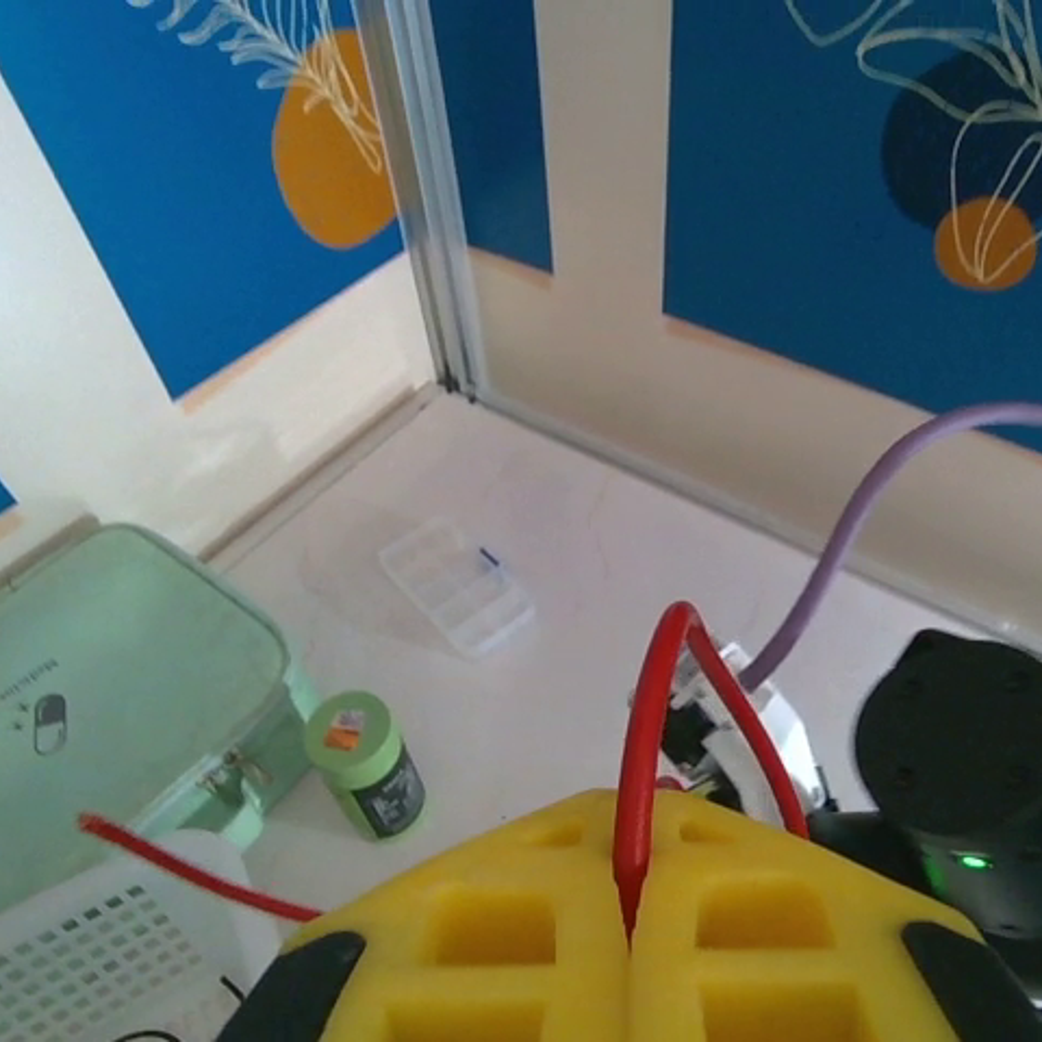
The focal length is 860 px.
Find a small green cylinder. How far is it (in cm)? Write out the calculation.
Position in the image: (354, 747)
Edge pixels: (331, 788), (403, 740)
Apparent span = √((403 − 331)² + (788 − 740)²) = 87 px
Physical span ≈ 4.6 cm
Distance = focal length × physical span / apparent span = 860 × 4.6 / 87 = 45.5 cm
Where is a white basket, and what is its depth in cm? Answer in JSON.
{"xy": [113, 954], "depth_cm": 44.6}
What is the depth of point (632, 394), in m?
0.781
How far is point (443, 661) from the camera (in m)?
0.627
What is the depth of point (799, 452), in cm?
71.3
